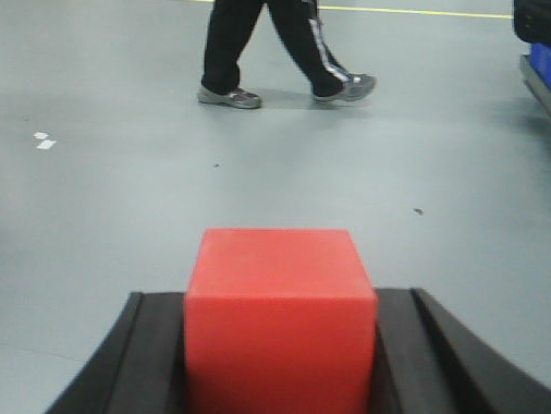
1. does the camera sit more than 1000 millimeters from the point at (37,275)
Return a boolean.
True
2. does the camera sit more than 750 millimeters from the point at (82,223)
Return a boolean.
True
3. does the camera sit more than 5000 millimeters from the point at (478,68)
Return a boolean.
False
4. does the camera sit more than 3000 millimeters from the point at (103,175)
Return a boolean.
False
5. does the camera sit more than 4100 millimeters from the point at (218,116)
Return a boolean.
False
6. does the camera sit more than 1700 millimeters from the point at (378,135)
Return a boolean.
True
